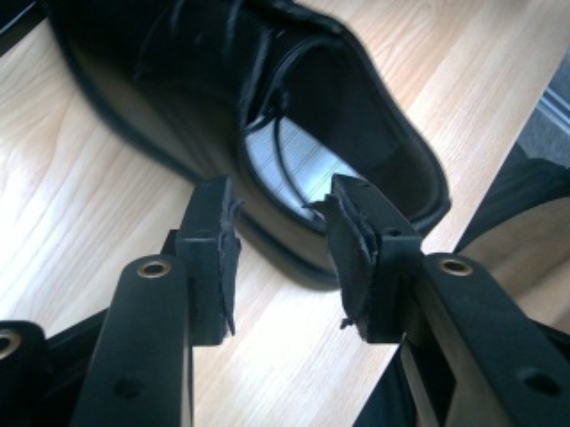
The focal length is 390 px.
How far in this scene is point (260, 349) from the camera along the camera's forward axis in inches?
8.96

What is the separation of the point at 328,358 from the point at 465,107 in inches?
8.39

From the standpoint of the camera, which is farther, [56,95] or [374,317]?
[56,95]

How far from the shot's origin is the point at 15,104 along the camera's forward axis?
0.219 metres

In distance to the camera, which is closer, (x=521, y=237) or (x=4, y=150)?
(x=4, y=150)

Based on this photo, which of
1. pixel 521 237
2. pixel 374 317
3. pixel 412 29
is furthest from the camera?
pixel 521 237

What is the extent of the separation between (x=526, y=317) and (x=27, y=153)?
248 millimetres

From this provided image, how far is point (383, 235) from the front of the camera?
0.083 meters

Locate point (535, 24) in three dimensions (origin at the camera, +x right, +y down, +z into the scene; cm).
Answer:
(21.1, -16.1, 34.3)

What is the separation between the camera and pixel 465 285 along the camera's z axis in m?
0.073

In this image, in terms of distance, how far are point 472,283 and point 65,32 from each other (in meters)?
0.264

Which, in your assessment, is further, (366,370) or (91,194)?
(366,370)

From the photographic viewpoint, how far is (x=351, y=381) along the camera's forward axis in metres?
0.238

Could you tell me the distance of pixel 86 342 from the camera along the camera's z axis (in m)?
0.067

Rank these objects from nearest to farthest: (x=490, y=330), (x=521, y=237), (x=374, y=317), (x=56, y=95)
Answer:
(x=490, y=330) → (x=374, y=317) → (x=56, y=95) → (x=521, y=237)

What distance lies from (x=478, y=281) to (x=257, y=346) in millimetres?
175

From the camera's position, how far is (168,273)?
7.4 centimetres

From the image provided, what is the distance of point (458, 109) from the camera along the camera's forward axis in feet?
0.994

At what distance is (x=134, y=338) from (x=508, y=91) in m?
0.349

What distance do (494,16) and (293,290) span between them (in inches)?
11.25

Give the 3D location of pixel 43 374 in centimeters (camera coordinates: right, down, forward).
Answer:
(-3.8, 2.5, 5.7)

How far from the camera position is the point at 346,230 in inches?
3.96

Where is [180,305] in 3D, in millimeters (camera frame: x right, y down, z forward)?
(-18, 16, 66)
